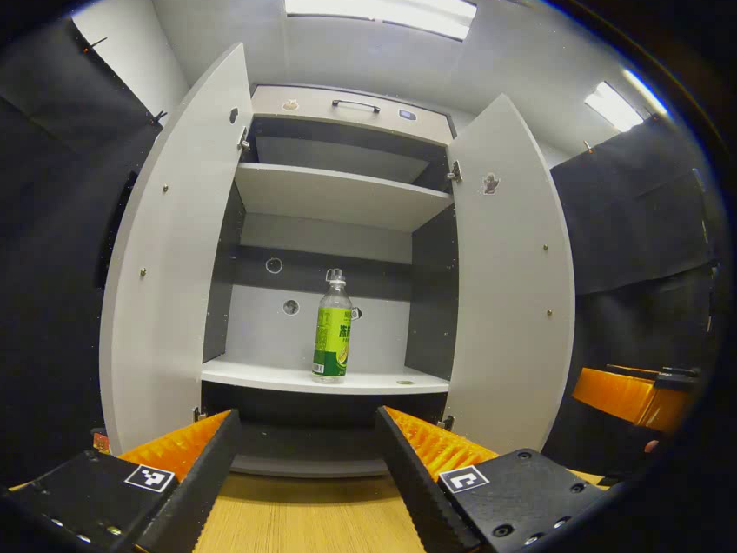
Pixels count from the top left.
For the spot at pixel (488,335) and the spot at pixel (245,204), whose distance to the camera is larger? -> the spot at pixel (245,204)
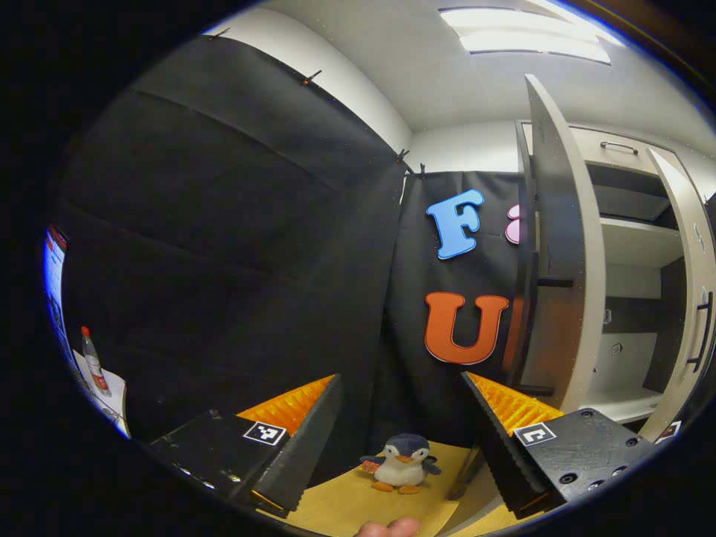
For the spot at pixel (456,112) and the spot at pixel (354,442), whose distance to the camera is larger? -> the spot at pixel (456,112)
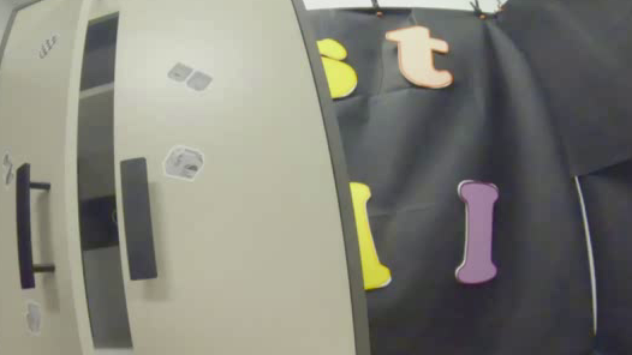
For the spot at pixel (398,192) and the spot at pixel (270,295), whose distance to the camera is larger? -> the spot at pixel (398,192)
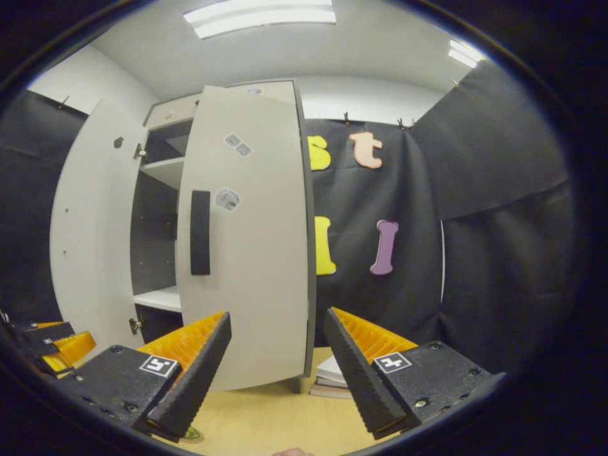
For the spot at pixel (370,341) and the spot at pixel (218,156), whose distance to the camera is larger? -> the spot at pixel (218,156)
